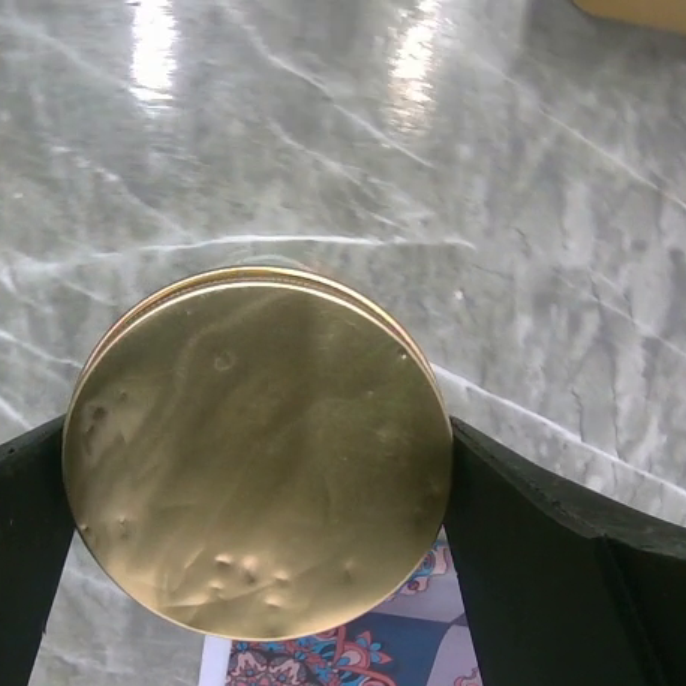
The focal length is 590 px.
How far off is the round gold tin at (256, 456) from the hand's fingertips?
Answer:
3.6 centimeters.
